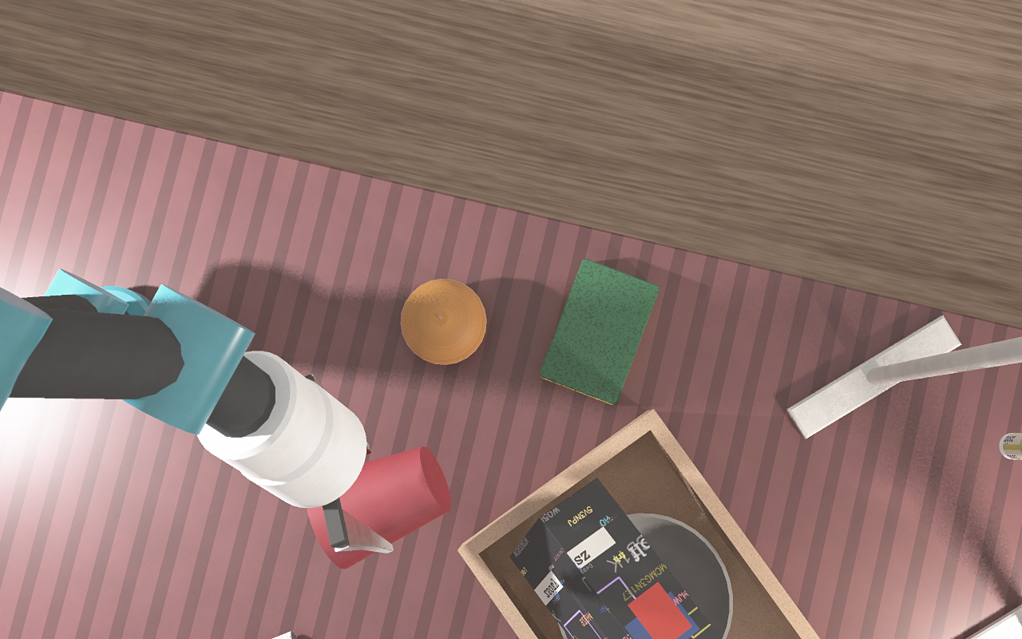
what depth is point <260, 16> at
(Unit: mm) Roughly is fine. approximately 1977 mm
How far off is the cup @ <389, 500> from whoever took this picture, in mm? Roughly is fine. approximately 988 mm
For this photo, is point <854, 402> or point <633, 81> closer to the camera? point <854, 402>
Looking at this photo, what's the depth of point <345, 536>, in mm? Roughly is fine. approximately 902 mm
